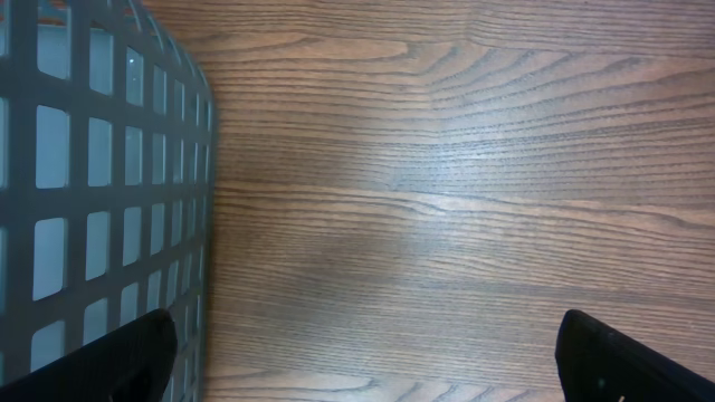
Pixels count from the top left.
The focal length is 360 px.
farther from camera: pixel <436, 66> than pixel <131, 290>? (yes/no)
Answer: yes
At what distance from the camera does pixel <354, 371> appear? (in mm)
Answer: approx. 317 mm
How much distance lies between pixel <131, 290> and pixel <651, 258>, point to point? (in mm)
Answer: approx. 377 mm
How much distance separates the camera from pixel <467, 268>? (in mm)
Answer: approx. 308 mm
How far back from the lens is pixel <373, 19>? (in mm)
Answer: approx. 299 mm
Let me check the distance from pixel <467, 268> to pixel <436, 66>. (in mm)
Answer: approx. 171 mm
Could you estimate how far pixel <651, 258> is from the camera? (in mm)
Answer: approx. 301 mm
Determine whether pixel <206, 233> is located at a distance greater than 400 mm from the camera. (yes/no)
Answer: no
